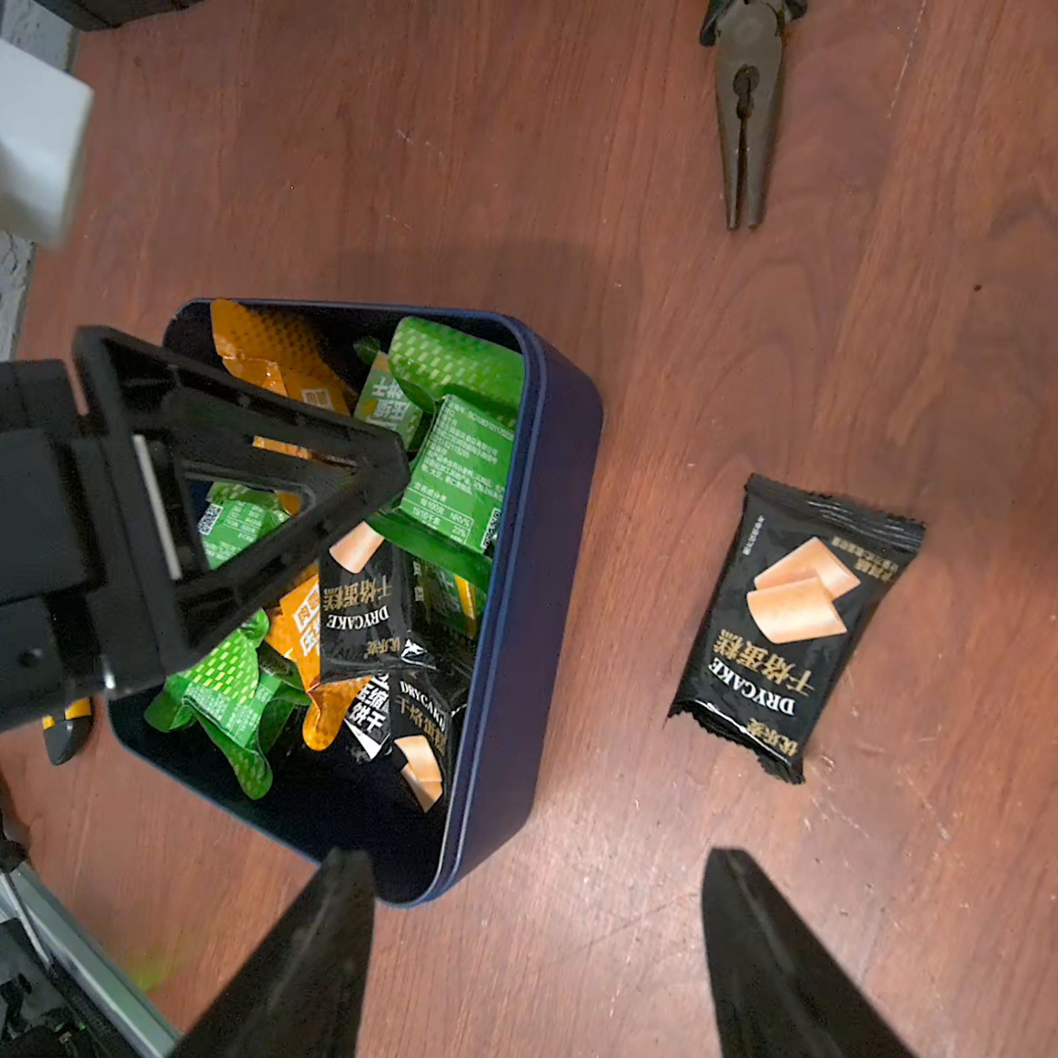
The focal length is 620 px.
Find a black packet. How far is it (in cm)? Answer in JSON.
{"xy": [756, 684], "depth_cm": 19.6}
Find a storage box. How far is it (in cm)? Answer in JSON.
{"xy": [396, 841], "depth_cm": 23.8}
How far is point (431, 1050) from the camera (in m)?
0.261
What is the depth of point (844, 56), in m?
0.209
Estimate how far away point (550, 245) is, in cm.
25.3
